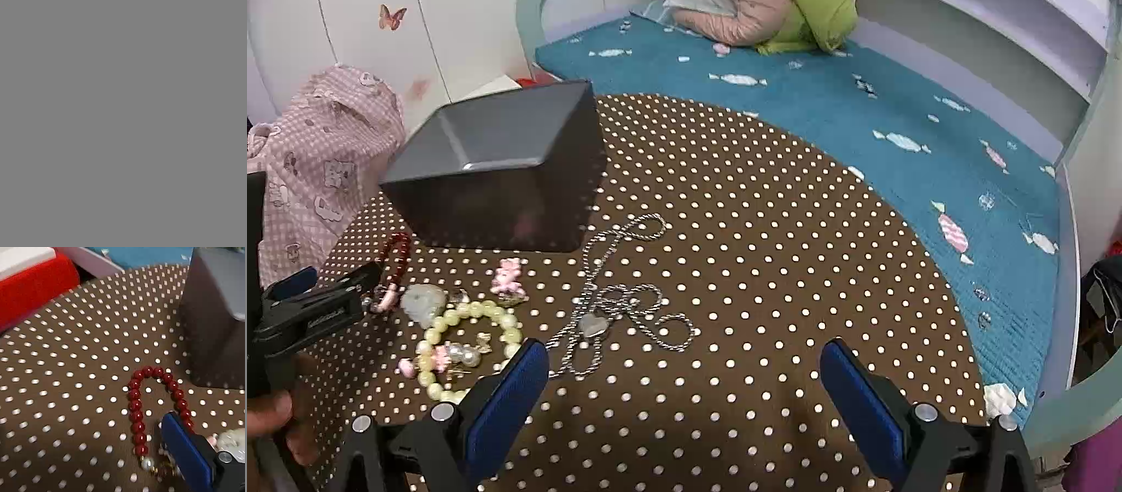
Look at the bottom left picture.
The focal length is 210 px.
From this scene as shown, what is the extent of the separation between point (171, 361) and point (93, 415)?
0.075m

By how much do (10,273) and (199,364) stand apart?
103.3cm

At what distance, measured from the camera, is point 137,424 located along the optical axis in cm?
12.7

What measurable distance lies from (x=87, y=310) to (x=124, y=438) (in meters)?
0.123

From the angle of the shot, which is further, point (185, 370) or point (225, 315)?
point (185, 370)

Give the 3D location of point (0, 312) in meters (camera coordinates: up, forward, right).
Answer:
(0.298, 0.889, -0.621)

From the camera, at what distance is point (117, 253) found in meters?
0.828

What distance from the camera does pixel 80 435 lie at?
12.4 centimetres

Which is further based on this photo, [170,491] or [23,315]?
[23,315]

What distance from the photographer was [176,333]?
18.1 cm

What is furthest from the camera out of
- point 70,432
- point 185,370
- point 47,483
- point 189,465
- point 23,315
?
point 23,315

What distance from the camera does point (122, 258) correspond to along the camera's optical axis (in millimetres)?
803

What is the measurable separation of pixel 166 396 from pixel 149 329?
0.066 m

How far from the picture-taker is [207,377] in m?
0.139

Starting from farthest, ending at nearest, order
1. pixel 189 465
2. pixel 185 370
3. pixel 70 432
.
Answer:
pixel 185 370
pixel 70 432
pixel 189 465

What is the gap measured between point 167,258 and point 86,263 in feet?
1.404

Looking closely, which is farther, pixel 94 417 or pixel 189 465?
pixel 94 417

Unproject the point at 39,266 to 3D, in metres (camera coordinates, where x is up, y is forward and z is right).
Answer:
(0.532, 0.890, -0.409)

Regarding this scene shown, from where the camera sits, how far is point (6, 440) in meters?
0.115

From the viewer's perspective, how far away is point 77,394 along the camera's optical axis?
0.460ft

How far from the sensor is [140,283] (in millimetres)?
219

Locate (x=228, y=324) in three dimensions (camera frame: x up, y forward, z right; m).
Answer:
(0.023, 0.099, 0.059)

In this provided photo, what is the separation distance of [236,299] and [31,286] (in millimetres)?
1055
